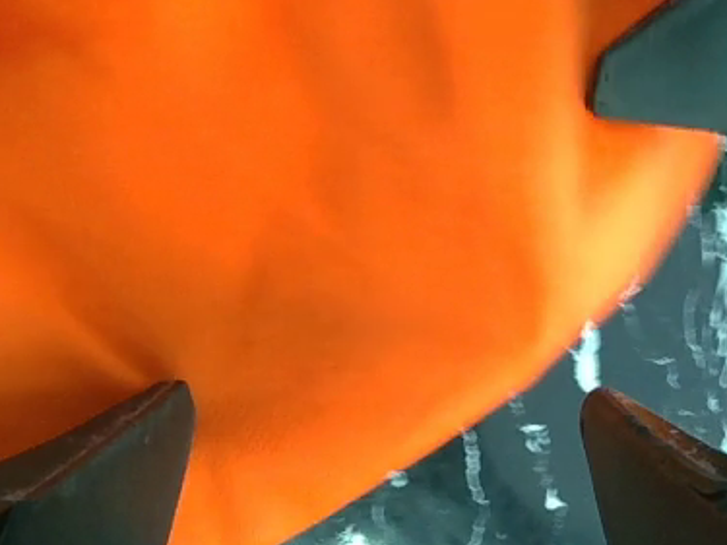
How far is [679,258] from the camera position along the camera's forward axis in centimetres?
31.9

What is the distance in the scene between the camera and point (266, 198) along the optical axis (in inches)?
5.42

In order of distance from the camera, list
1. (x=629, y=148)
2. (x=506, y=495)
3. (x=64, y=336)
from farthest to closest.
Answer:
(x=506, y=495)
(x=629, y=148)
(x=64, y=336)

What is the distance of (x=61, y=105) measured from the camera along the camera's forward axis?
0.382 feet

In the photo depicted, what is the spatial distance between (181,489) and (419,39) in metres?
0.10

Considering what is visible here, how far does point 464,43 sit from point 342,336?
61 millimetres

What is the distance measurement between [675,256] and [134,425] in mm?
261

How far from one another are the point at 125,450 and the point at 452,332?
0.07 meters

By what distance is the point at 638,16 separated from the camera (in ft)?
0.55

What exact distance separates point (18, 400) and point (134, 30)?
6.1 cm

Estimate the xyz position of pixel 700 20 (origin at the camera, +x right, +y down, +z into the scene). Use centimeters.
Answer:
(7.2, -5.3, 15.9)

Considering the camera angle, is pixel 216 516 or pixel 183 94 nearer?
pixel 183 94

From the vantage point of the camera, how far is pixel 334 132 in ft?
0.46

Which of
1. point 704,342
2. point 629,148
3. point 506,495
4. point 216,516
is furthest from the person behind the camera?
point 704,342

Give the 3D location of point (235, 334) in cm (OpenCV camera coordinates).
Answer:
(-2.4, 1.2, 14.3)

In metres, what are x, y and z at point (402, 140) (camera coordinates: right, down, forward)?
(0.007, -0.025, 0.143)

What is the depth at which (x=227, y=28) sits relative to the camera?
0.411 feet

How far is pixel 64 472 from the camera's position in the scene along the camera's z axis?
0.317 feet

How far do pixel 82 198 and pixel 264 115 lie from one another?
33 mm

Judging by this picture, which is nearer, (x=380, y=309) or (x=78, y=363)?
(x=78, y=363)

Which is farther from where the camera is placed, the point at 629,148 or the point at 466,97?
the point at 629,148

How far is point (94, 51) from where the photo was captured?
11.6 cm

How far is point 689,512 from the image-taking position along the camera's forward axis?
0.310 ft
